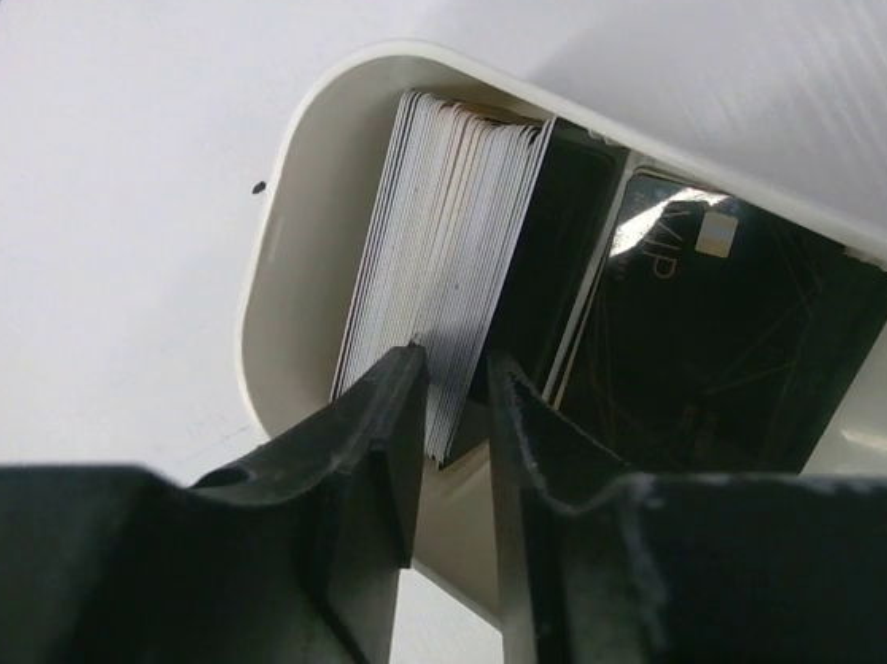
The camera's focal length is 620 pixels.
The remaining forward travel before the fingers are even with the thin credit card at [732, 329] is 9 mm.
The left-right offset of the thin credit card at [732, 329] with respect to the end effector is 69 mm right.
